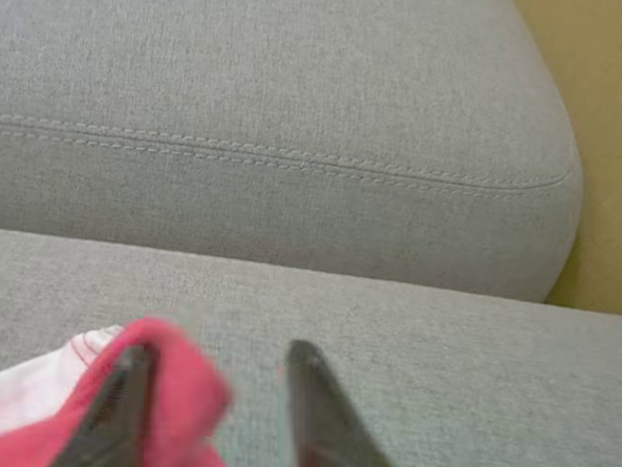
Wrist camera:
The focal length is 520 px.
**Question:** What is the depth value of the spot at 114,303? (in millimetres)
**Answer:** 167 millimeters

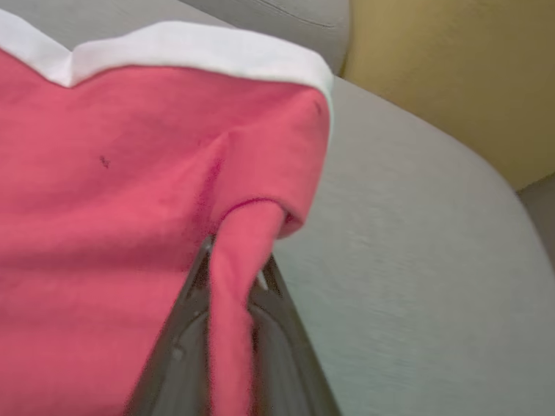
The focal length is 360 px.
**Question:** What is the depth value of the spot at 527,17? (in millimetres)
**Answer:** 351 millimeters

